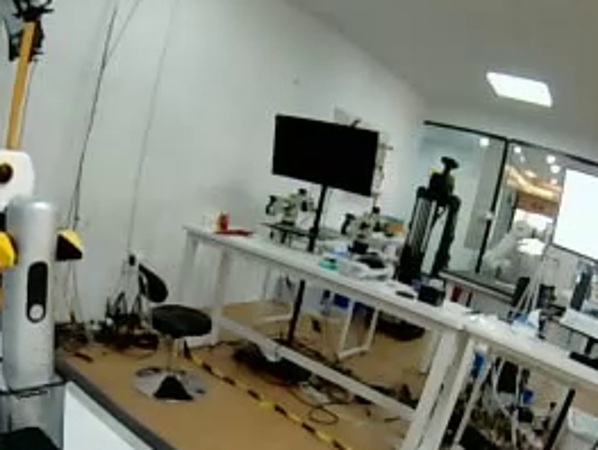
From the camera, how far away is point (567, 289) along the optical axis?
2.632 meters

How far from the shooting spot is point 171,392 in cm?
216.1

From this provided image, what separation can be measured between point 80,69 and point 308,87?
2103 millimetres

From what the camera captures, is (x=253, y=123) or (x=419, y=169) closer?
(x=253, y=123)

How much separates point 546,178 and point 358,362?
368.6 centimetres

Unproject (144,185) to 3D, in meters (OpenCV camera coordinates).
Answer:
(-0.964, -0.281, 2.943)

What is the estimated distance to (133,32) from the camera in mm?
2686

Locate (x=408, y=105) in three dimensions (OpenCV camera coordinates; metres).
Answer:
(1.306, -1.486, 5.611)

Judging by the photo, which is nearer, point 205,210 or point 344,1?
point 205,210

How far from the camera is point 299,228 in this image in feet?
9.834

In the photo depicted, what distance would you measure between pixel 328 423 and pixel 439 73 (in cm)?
394.0

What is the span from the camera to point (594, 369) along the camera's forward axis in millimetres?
1526

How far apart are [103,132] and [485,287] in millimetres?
2648

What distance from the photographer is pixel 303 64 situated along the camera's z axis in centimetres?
401.4

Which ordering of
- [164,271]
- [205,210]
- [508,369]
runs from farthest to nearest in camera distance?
[205,210]
[164,271]
[508,369]

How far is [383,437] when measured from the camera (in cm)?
216.3

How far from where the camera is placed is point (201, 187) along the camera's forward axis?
3.325 meters

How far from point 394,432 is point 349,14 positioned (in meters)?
3.351

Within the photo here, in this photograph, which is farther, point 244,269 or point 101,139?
point 244,269

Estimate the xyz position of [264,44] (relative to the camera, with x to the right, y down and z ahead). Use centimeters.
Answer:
(-23.7, -144.5, 360.6)

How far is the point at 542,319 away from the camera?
177.6 centimetres

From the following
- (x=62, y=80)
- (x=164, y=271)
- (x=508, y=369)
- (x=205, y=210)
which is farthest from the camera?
(x=205, y=210)

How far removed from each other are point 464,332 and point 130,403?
1472mm
